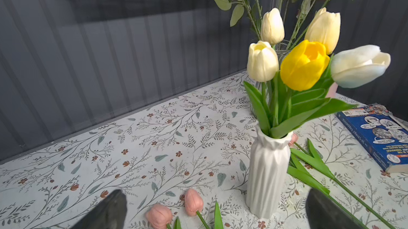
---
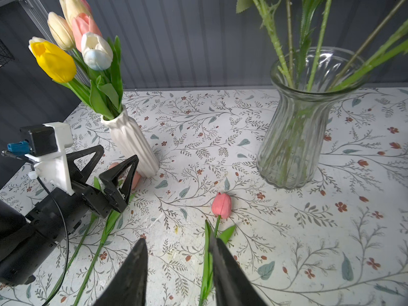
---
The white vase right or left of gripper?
left
